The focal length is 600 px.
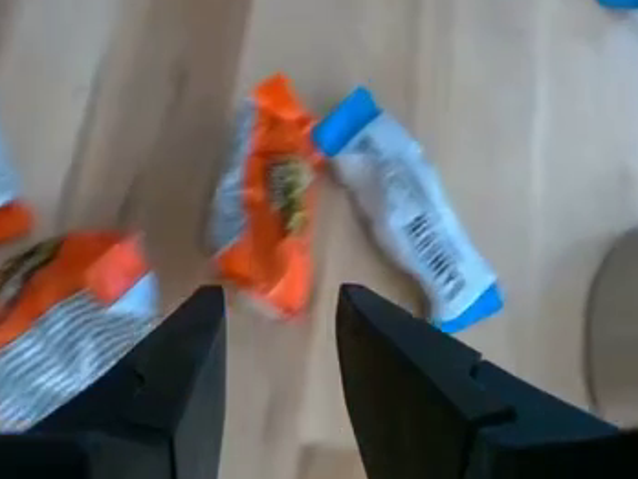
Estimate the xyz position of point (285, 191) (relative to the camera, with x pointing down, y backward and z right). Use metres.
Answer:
(-0.014, -0.176, -0.010)

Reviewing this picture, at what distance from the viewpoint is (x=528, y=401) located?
68mm

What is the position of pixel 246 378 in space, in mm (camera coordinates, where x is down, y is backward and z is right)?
(42, -182, -23)

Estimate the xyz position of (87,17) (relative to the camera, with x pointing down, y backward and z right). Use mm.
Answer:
(-69, -173, -72)

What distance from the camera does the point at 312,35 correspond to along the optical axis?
21.5 centimetres

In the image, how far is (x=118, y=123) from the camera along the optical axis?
173mm

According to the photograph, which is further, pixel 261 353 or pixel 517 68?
pixel 517 68

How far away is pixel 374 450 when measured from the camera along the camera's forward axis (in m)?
0.090

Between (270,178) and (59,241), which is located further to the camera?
(270,178)

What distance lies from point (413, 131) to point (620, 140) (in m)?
0.120

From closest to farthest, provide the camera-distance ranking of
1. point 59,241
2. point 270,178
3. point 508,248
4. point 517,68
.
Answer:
point 59,241 < point 270,178 < point 508,248 < point 517,68

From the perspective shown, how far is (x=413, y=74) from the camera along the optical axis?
0.236 m

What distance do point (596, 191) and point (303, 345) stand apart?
0.531 ft

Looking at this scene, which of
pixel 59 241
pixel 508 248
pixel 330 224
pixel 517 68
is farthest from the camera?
pixel 517 68

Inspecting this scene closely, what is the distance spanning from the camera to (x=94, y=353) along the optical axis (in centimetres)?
14.7

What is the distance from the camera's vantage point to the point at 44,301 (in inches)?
5.49

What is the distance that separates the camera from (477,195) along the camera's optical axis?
24.3cm

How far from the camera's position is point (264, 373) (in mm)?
185

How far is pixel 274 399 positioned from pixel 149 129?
0.301ft

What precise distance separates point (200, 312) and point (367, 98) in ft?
0.456

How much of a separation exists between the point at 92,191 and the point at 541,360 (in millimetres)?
181

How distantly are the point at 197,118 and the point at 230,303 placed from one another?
0.060m

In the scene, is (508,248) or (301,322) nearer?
(301,322)
